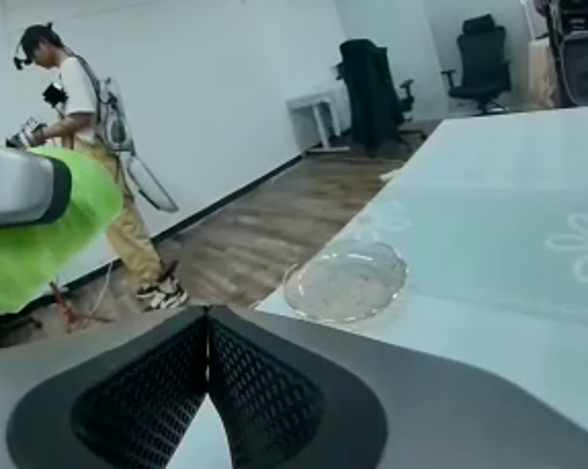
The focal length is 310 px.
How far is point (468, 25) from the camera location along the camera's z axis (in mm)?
2709

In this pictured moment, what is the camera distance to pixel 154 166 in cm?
243.7

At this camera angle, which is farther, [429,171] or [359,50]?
[359,50]

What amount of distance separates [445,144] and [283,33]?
125.34 inches

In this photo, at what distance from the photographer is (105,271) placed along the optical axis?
2.280m

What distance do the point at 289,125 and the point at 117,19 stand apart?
2162 millimetres

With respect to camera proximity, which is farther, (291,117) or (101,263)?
(291,117)

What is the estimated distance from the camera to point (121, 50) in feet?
6.574

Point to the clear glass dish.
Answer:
[345,281]

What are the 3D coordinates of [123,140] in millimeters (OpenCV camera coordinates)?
(-856, -452, 1354)

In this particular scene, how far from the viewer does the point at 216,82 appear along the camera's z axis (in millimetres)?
2677

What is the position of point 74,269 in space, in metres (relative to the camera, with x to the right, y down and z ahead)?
(-1.698, 0.368, 2.119)

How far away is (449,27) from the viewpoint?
2873mm

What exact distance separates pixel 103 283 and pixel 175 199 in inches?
37.69

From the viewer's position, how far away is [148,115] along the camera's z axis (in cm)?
229.9

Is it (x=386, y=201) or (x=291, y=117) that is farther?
(x=291, y=117)

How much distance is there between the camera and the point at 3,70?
141.7 cm

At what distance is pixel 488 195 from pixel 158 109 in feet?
8.442
